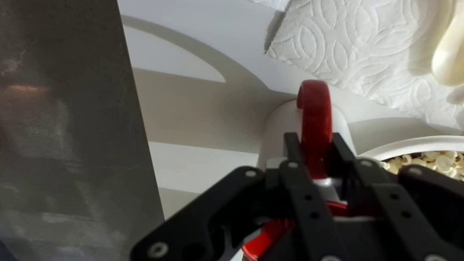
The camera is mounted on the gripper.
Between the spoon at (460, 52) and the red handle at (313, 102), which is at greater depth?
The spoon sits farther back.
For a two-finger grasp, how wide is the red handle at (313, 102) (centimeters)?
About 1.6 centimeters across.
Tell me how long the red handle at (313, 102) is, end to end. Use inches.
Maybe 2.2 inches.
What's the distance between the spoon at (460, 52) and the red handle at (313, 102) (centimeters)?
12.4 centimeters or so.
